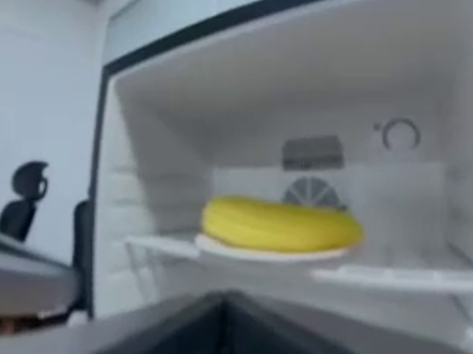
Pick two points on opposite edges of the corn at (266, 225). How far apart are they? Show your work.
True size: about 14.2 cm
Edge pixels: (204, 217), (362, 238)
Size in pixels = sqrt((362 - 204)^2 + (238 - 217)^2) = 159 px
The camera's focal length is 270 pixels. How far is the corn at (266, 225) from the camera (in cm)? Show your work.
Depth = focal length * true size / size in pixels = 270 * 14.2 / 159 = 24.1 cm
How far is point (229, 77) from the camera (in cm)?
27.3
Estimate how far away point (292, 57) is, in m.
0.23
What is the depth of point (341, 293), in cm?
30.7
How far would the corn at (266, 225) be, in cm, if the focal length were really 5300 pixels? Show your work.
Depth = focal length * true size / size in pixels = 5300 * 14.2 / 159 = 473.3 cm
